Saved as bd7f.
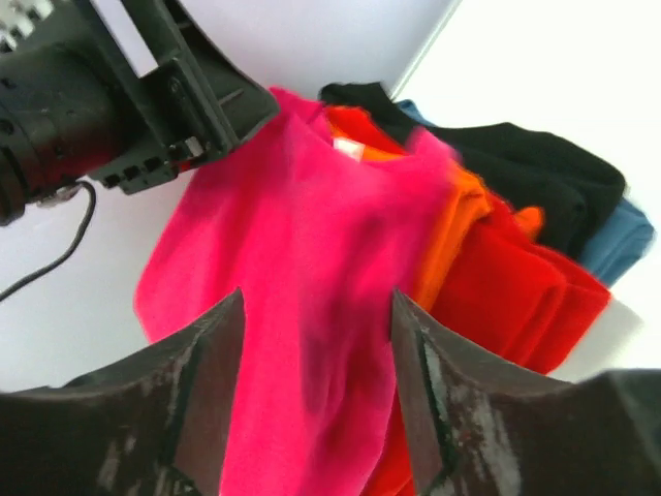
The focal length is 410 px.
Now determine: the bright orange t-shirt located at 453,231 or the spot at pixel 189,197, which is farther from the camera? the spot at pixel 189,197
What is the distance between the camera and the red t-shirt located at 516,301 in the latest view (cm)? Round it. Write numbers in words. seventeen centimetres
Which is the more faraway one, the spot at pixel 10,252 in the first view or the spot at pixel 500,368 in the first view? the spot at pixel 10,252 in the first view
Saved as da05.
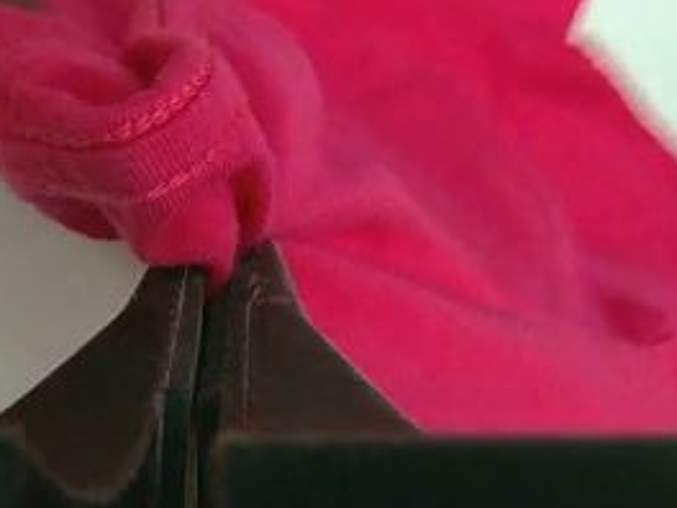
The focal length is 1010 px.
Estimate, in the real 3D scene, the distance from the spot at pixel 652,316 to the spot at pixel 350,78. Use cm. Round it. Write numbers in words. nineteen centimetres
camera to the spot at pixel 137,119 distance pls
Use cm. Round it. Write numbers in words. thirteen centimetres
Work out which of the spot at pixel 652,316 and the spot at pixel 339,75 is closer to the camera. the spot at pixel 339,75
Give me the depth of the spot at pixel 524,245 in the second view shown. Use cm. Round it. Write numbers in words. forty centimetres
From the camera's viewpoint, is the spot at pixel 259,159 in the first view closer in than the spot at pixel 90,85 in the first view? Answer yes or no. no
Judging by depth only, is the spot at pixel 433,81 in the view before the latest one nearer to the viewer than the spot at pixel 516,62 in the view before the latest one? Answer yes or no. no
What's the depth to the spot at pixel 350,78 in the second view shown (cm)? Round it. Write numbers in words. thirty-six centimetres
